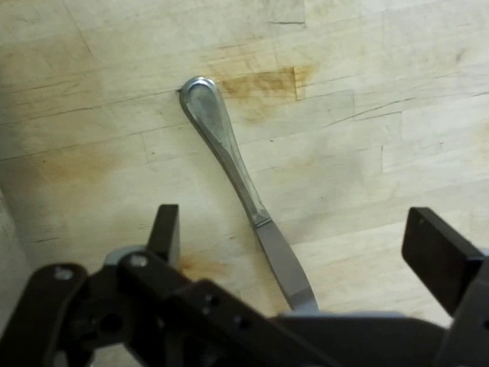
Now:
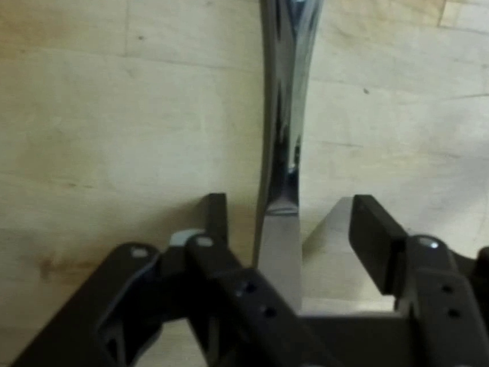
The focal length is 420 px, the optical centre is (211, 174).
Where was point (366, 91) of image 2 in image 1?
[271, 140]
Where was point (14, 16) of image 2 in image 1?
[93, 163]
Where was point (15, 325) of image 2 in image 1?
hidden
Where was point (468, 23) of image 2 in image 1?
[311, 94]
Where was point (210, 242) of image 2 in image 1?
on the gripper
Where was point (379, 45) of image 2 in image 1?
[270, 118]
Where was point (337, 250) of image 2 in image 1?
[287, 219]
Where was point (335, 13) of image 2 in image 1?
[241, 112]
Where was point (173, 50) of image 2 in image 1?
[170, 153]
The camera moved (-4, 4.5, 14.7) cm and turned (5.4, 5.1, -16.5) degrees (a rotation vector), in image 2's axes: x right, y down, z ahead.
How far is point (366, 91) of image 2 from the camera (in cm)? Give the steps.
In image 1: (271, 140)
Lens distortion: small
Without the rotation = (271, 140) rotated by (-5.4, -5.1, 16.5) degrees = (235, 192)
Parallax in x = 235 - 366 = -131 px
Pixels from centre = 235 - 211 = 24 px
Depth = (focal length * move right - pixels from centre * move ahead) / parallax = (420 * (-4) - 24 * 14.7) / (-131) = (-1680 - 352.8) / (-131) = -2032.8 / (-131) = 15.5 cm
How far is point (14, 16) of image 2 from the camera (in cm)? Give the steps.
In image 1: (93, 163)
Lens distortion: small
Without the rotation = (93, 163) rotated by (-5.4, -5.1, 16.5) degrees = (55, 163)
Parallax in y = 163 - 16 = 147 px
Pixels from centre = 163 - 174 = -11 px
Depth = (focal length * move down - pixels from centre * move ahead) / parallax = (420 * 4.5 - (-11) * 14.7) / 147 = (1890 - (-161.7)) / 147 = 2051.7 / 147 = 14.0 cm
